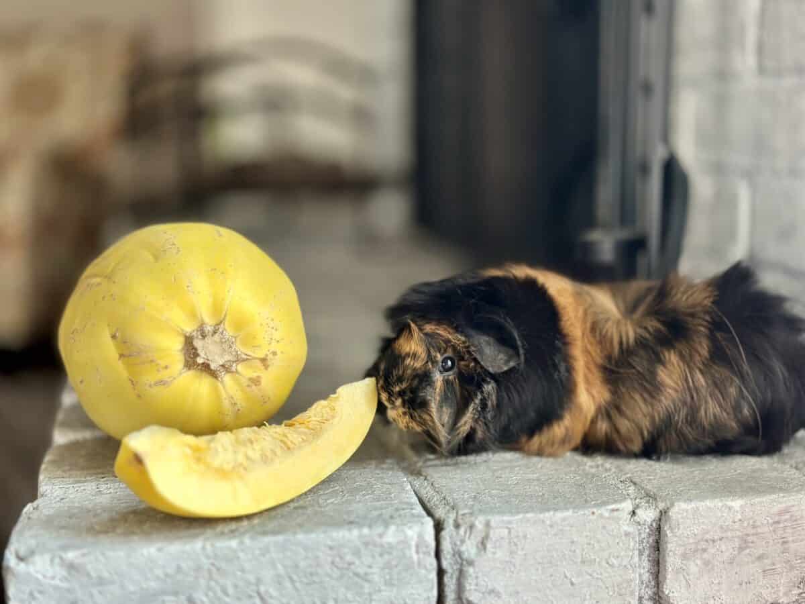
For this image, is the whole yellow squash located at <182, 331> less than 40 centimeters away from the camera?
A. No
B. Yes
A.

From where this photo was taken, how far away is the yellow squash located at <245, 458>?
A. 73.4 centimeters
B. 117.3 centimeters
A.

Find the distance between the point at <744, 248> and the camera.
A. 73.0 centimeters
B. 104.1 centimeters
B.

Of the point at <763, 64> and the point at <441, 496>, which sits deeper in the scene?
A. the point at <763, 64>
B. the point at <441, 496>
A.

